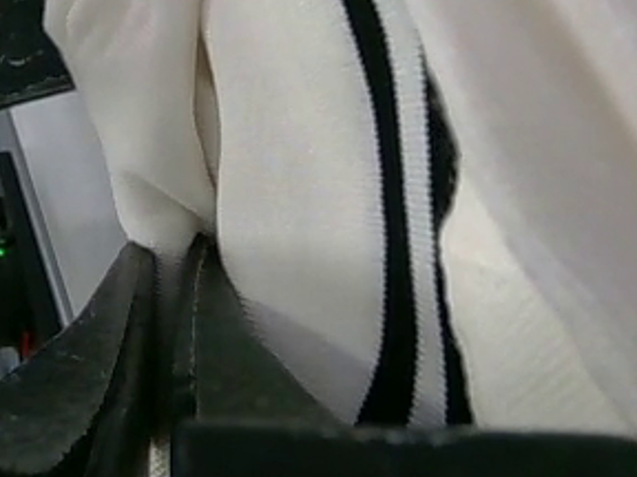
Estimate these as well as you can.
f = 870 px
Q1. I'd like to know the distance between the spot at pixel (155, 347) and the white sock @ (520, 206). (Unit: mm) Answer in a sentence.
A1. From the spot at pixel (155, 347) to the white sock @ (520, 206) it is 53mm.

Q2. Compared with the white sock @ (520, 206), is the spot at pixel (175, 385) closer to the camera? (Y/N)
A2. N

Q3. Let me check the distance from the spot at pixel (580, 144) to the spot at pixel (175, 385). (Unit: mm) Answer in a sentence.
A3. Measured point to point, the spot at pixel (580, 144) and the spot at pixel (175, 385) are 45mm apart.

Q4. How far from the camera would you say the spot at pixel (580, 144) is, in mm? Answer in a sentence.
A4. The spot at pixel (580, 144) lies at roughly 65mm from the camera.

Q5. Could you check which is nearer to the camera, the spot at pixel (357, 129) or the spot at pixel (36, 475)? Answer in a sentence.
A5. Comparing the spot at pixel (357, 129) with the spot at pixel (36, 475), the nearer to the camera is the spot at pixel (36, 475).

Q6. Work out which of the spot at pixel (147, 332) and the spot at pixel (618, 115) is closer to the camera. Answer in a sentence.
A6. The nearer to the camera, of the spot at pixel (147, 332) and the spot at pixel (618, 115), is the spot at pixel (618, 115).

Q7. I'd like the distance from the camera to the spot at pixel (155, 347). (Unit: mm) Answer in a sentence.
A7. From the viewpoint of this photo, the spot at pixel (155, 347) is 104mm away.

